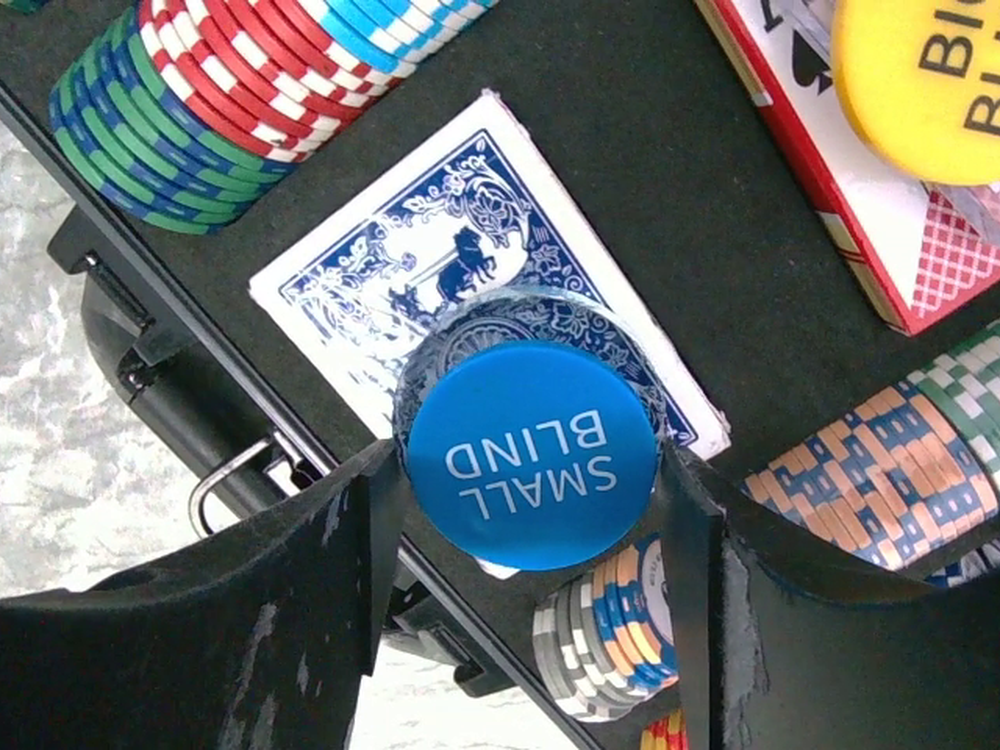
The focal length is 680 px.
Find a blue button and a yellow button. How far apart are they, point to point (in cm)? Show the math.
Blue button: pixel (532, 449), depth: about 13.3 cm
Yellow button: pixel (978, 78), depth: about 11.3 cm
Offset in the image plane: about 10.0 cm
Depth offset = 13.3 - 11.3 = 2.0 cm
Straight-line distance = sqrt(offset in the image plane^2 + depth offset^2) = sqrt(10.0^2 + 2.0^2) = 10.2 cm
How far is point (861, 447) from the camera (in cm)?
14.9
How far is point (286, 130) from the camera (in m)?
0.13
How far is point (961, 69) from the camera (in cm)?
11.3
